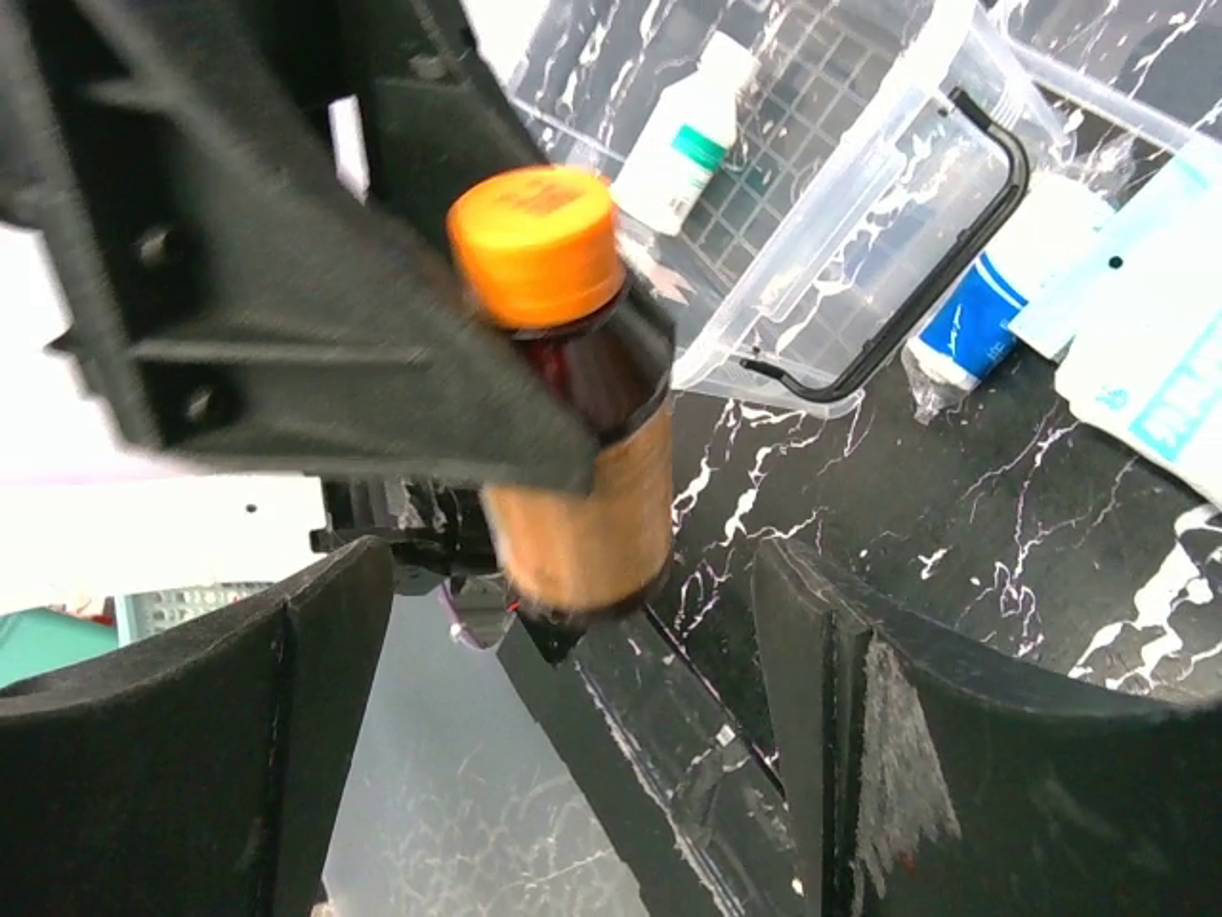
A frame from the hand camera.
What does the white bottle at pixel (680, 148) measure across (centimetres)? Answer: 4 cm
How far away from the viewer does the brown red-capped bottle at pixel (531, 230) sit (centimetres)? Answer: 12 cm
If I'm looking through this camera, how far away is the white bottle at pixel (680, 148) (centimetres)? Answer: 40 cm
